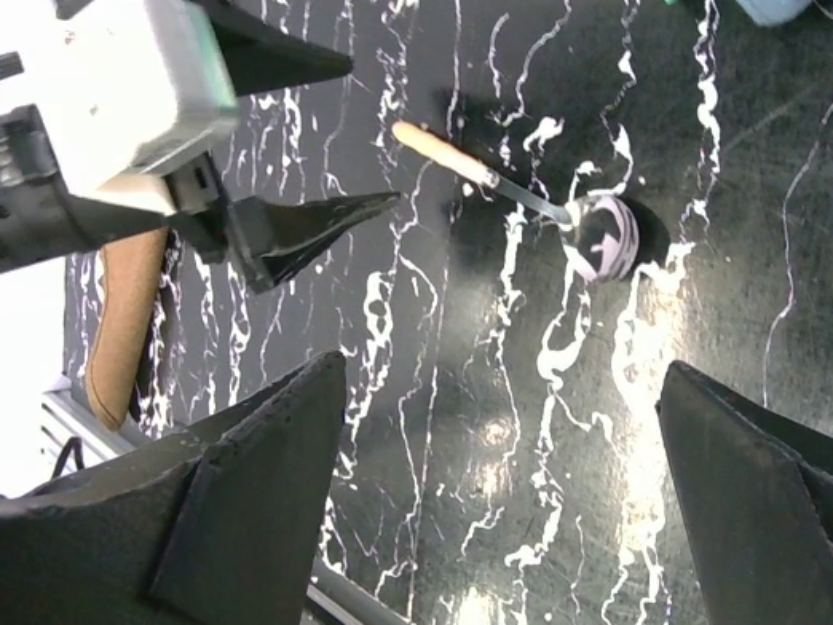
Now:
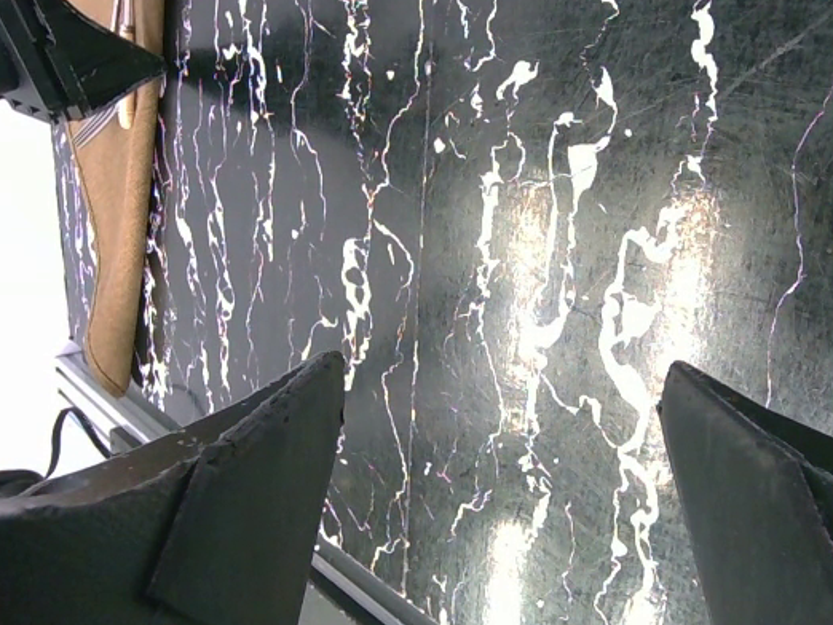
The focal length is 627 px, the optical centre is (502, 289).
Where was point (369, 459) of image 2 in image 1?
[380, 484]
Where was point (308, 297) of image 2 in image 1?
[328, 328]
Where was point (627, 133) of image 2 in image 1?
[641, 180]
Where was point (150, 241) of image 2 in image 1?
[165, 276]
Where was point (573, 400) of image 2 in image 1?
[586, 418]
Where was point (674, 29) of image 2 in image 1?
[683, 96]
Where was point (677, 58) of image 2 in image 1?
[685, 119]
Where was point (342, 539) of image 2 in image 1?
[346, 566]
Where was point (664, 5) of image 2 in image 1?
[675, 76]
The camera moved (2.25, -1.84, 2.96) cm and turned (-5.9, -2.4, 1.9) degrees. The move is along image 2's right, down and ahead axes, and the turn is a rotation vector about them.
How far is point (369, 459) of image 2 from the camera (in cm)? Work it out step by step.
Same point in image 1: (380, 484)
Lens distortion: small
With the camera's turn undone = (380, 484) rotated by (5.9, 2.4, -1.9) degrees = (415, 417)
Shift in x = 415 - 369 = 46 px
Pixels from centre = 415 - 502 = -87 px
Depth = (focal length * move right - pixels from centre * move ahead) / shift = (627 * 2.25 - (-87) * 2.96) / 46 = (1410.75 - (-257.52)) / 46 = 1668.27 / 46 = 36.3 cm
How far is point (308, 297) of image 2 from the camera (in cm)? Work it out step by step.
Same point in image 1: (328, 328)
Lens distortion: small
With the camera's turn undone = (328, 328) rotated by (5.9, 2.4, -1.9) degrees = (357, 269)
Shift in x = 357 - 308 = 49 px
Pixels from centre = 357 - 502 = -145 px
Depth = (focal length * move right - pixels from centre * move ahead) / shift = (627 * 2.25 - (-145) * 2.96) / 49 = (1410.75 - (-429.2)) / 49 = 1839.95 / 49 = 37.6 cm
